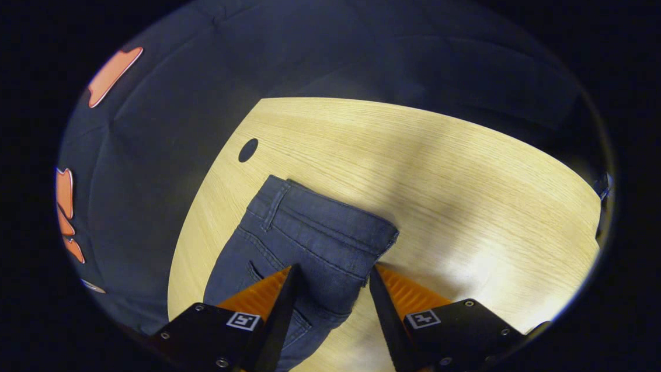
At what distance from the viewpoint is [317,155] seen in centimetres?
22.9

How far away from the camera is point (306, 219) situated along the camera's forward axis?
17.6 centimetres

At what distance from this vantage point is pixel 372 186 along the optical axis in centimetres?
17.3

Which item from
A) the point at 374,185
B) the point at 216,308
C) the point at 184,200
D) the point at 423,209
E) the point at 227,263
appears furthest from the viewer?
the point at 184,200

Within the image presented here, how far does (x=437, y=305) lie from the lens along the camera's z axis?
0.223 ft

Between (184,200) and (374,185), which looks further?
(184,200)

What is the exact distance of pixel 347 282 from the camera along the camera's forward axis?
13.1cm

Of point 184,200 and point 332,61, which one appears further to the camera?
point 332,61

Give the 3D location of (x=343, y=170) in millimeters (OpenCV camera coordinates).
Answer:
(14, -19, 198)

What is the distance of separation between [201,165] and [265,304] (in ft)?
1.34

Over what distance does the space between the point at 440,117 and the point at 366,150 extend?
9.7cm

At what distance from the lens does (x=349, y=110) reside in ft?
0.80

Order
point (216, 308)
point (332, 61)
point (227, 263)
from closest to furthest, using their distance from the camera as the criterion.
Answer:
point (216, 308) < point (227, 263) < point (332, 61)

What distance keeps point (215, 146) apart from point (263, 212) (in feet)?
0.94

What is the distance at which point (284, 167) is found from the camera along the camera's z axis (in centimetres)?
24.9

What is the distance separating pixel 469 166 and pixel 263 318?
0.19 m

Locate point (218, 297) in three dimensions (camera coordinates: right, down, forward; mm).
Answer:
(-159, 176, 184)

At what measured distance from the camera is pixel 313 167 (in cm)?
22.2

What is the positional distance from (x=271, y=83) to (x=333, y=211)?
0.43 metres

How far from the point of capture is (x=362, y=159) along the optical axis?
193 millimetres

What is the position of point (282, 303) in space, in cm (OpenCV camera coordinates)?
(-2.8, 7.7, 8.6)

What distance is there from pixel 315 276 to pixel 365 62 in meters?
0.56

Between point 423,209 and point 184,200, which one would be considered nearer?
point 423,209
